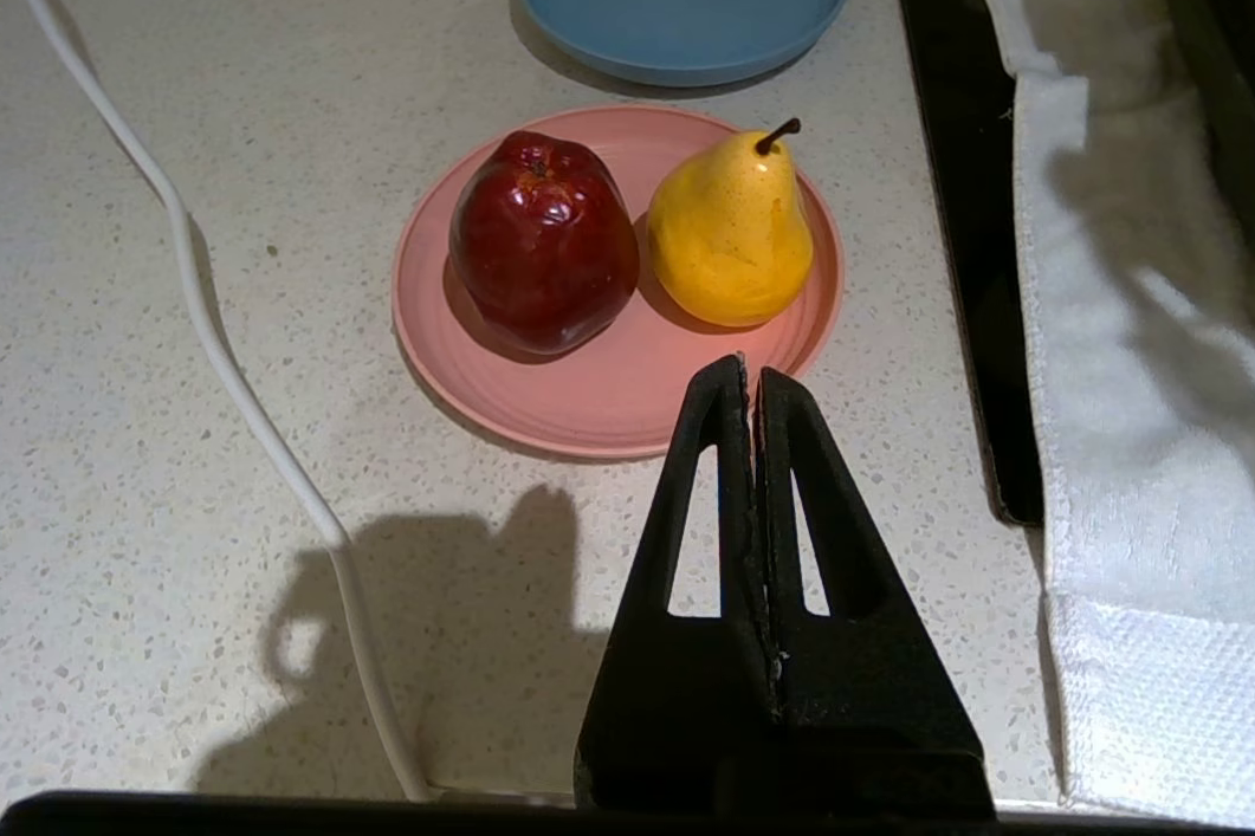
Suppose the apple gets towed away from the yellow pear. Which side of the apple is at the back, right or left?

right

To start with the rightmost of the two items in the image, which should the arm pick up, the apple or the yellow pear?

the yellow pear

